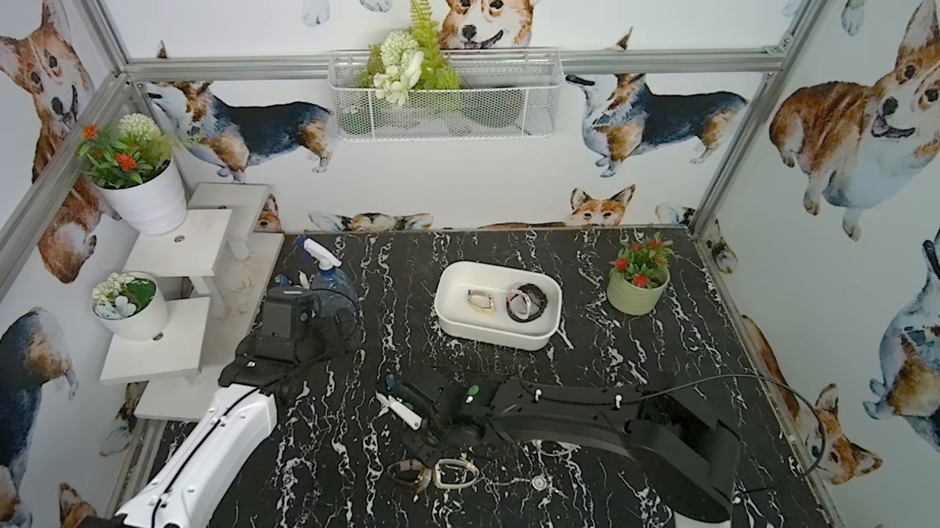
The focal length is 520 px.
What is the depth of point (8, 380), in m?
0.696
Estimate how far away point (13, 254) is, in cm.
64.9
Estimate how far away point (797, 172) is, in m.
0.956
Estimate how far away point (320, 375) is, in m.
1.005
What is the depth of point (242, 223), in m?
1.046
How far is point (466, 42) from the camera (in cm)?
93.9
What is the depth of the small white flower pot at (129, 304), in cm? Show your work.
Physical size ≈ 10.9 cm
Edge pixels: (129, 270), (129, 338)
Apparent size = 338 - 270 = 68 px
Distance from the camera = focal length * physical size / apparent size = 520 * 10.9 / 68 = 83.4 cm
